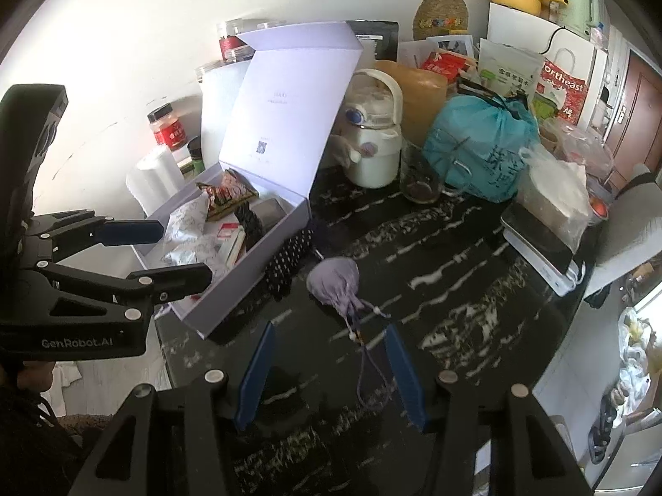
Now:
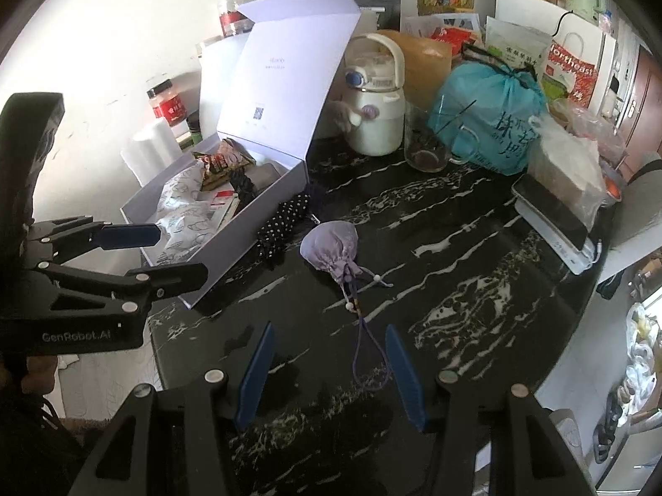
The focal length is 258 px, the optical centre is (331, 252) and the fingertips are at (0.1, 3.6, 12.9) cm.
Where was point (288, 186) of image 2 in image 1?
[293, 223]
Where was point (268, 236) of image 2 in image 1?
[275, 271]
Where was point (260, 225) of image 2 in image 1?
[268, 260]
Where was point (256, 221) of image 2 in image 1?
[263, 257]
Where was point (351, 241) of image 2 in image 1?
[353, 278]
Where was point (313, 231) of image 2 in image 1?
[317, 267]
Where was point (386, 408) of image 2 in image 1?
[387, 425]
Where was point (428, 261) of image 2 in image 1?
[422, 292]
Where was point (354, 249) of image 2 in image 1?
[355, 285]
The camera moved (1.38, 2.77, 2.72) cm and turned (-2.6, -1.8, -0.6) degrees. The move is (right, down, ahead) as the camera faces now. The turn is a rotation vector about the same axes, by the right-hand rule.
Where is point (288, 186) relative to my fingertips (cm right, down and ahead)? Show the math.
In image 1: (293, 223)
Lens distortion: too large to triangulate
Estimated depth ≈ 31.7 cm
Right of the camera ≈ -5.4 cm
Down from the camera ≈ -8.5 cm
Offset = (right, down, depth) − fingertips = (-5.4, -8.5, 31.7) − (0.1, 3.6, 12.9) = (-5.5, -12.1, 18.8) cm
Between the fingers? no
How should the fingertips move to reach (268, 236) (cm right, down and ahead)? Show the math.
In image 1: (275, 271)
Lens distortion: small
With the camera's turn undone = (275, 271) rotated by (2.6, 1.8, 0.6) degrees = (283, 259)
Shift in y = 259 − 236 = 23 px
Pixels from centre = 259 − 252 = 7 px
Depth = (focal length × move down − pixels from centre × move ahead) ÷ shift = (258 × 2.77 − 7 × 2.72) ÷ 23 = (714.66 − 19.04) ÷ 23 = 695.62 ÷ 23 = 30.2 cm
Right of the camera ≈ -7.6 cm
Down from the camera ≈ -2.0 cm
Offset = (right, down, depth) − fingertips = (-7.6, -2.0, 30.2) − (0.1, 3.6, 12.9) = (-7.7, -5.6, 17.3) cm
Between the fingers? no
